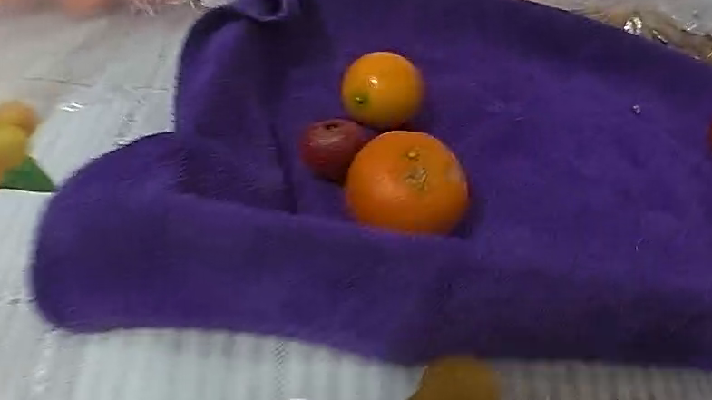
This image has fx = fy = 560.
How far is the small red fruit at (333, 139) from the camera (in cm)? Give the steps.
Real span ≈ 2.3 cm
Edges: (313, 172), (346, 120)
Span in the image = √((346 − 313)² + (172 − 120)²) = 62 px
Depth = focal length × real span / span in the image = 560 × 2.3 / 62 = 20.8 cm
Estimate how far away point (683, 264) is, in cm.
22.6
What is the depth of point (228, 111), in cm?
18.1
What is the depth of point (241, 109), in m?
0.189
